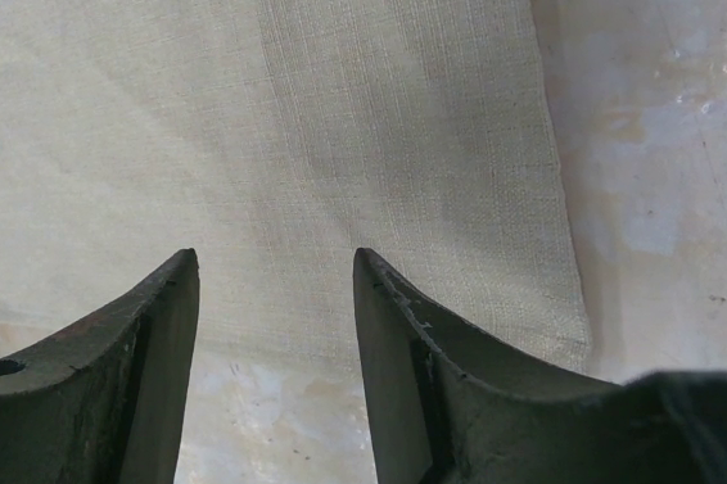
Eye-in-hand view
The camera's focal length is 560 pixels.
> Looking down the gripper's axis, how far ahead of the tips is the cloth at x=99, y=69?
Approximately 3.9 in.
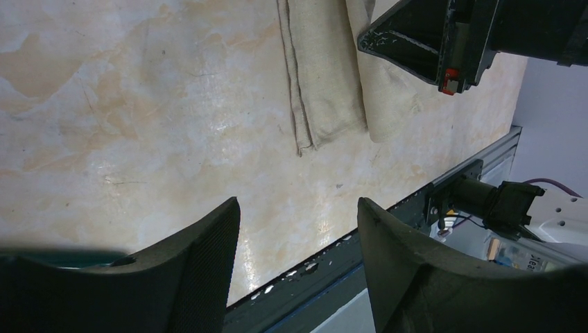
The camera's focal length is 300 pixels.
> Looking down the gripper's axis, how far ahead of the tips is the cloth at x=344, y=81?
Approximately 7.2 in.
